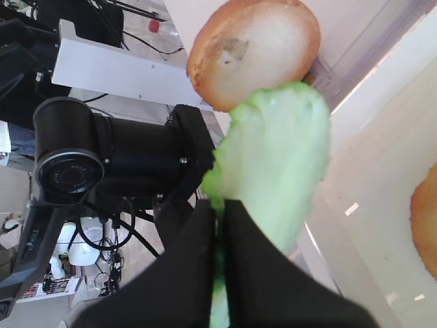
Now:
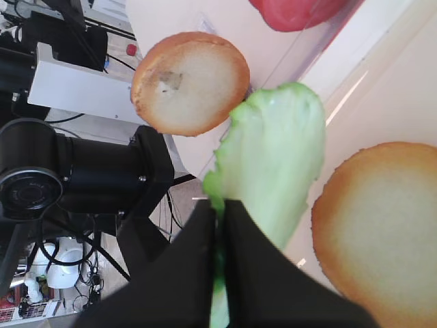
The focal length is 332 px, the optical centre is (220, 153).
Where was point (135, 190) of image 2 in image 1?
[176, 172]
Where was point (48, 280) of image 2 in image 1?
[70, 258]
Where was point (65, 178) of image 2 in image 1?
[106, 160]
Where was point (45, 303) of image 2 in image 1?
[67, 280]
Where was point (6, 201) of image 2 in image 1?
[47, 185]
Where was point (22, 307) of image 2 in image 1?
[45, 283]
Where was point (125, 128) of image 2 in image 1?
[147, 107]
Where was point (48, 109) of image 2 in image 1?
[69, 89]
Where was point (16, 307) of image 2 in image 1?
[40, 283]
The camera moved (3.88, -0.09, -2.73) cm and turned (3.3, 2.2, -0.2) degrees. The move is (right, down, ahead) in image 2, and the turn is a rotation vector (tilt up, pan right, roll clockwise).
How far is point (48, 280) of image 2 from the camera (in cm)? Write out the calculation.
In image 1: (70, 258)
Lens distortion: small
With the camera's turn undone = (70, 258) rotated by (-3.3, -2.2, 0.2) degrees = (51, 281)
Shift in x = 51 - 48 = 3 px, too small to triangulate
Depth ≈ 358.7 cm
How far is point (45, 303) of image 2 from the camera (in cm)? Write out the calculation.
In image 1: (67, 280)
Lens distortion: small
With the camera's turn undone = (67, 280) rotated by (-3.3, -2.2, 0.2) degrees = (47, 305)
Shift in x = 47 - 45 = 2 px, too small to triangulate
Depth ≈ 380.3 cm
